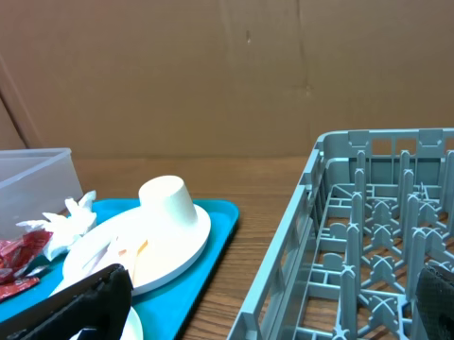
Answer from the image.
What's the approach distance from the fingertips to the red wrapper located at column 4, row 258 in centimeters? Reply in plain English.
Along the tool axis, the red wrapper located at column 4, row 258 sits beyond the tool tip by 22.2 cm.
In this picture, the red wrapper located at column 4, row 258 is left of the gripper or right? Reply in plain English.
The lateral correction needed for the red wrapper located at column 4, row 258 is to the left.
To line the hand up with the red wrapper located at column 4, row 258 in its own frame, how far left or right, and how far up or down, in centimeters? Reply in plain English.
To center the red wrapper located at column 4, row 258 on the tool axis, the gripper moves 33.5 cm to the left and 18.6 cm down.
